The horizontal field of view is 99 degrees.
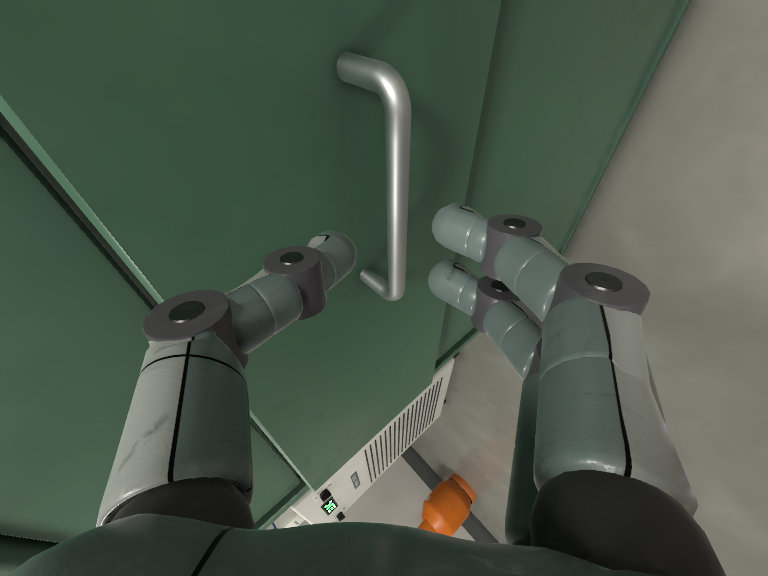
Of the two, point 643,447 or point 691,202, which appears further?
point 691,202

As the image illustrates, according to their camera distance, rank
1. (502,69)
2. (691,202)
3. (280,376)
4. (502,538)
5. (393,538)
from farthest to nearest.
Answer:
1. (502,538)
2. (691,202)
3. (502,69)
4. (280,376)
5. (393,538)

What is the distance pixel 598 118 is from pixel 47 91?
0.618 m

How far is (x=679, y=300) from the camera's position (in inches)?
26.69

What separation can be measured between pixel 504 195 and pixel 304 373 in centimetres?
32.5

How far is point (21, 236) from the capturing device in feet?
0.432

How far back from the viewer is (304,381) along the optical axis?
0.939 ft

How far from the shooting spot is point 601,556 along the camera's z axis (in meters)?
0.034

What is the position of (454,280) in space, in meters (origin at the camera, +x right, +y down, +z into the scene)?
(0.026, -0.003, 0.121)

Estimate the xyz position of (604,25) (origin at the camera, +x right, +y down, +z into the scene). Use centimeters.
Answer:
(24.0, -28.6, 35.7)

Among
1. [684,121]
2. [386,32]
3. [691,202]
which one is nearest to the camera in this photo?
[386,32]

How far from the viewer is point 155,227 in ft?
0.456

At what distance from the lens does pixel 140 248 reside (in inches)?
5.49

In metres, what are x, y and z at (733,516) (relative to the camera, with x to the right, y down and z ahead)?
(0.894, 0.584, 0.839)

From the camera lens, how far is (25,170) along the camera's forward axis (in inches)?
4.82

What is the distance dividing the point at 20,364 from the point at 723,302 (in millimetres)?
941

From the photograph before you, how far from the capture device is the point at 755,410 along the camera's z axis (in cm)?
67.6

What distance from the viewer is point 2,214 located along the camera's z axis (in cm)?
12.5

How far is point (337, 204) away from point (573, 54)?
334 millimetres

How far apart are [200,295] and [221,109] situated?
0.087m

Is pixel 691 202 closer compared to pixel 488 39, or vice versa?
pixel 488 39

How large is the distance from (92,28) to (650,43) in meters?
0.667

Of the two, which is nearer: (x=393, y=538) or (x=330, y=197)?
(x=393, y=538)
